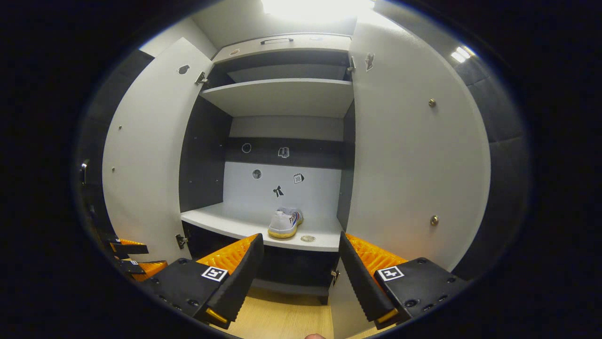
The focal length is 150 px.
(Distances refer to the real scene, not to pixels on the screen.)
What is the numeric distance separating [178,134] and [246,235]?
36.5 cm

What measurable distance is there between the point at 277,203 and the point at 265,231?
0.21m

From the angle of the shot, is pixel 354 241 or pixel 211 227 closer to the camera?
pixel 354 241

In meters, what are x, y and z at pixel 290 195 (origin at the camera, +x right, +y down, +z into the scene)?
(-0.046, 0.098, 0.577)

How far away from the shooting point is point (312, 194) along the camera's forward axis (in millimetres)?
573

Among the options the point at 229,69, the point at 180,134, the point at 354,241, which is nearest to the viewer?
the point at 354,241

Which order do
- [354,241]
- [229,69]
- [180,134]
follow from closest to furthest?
1. [354,241]
2. [180,134]
3. [229,69]

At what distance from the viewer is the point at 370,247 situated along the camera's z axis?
10.2 cm

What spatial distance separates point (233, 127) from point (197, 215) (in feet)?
1.46

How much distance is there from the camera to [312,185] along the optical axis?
22.54 inches

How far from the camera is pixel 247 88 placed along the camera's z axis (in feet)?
1.18

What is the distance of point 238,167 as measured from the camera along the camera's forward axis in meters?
0.59

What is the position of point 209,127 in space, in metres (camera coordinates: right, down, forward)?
(-0.339, -0.187, 0.451)

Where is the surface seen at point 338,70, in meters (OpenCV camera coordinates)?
(0.132, -0.428, 0.420)

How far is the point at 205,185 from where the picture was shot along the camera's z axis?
0.47 m

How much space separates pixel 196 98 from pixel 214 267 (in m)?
0.52

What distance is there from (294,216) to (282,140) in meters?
0.34

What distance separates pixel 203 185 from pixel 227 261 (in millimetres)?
483

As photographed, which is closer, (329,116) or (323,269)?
(323,269)

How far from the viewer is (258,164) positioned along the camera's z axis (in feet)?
1.92

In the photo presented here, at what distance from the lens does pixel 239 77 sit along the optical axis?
0.47 m

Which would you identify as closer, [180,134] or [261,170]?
[180,134]

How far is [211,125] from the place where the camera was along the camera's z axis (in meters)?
0.46
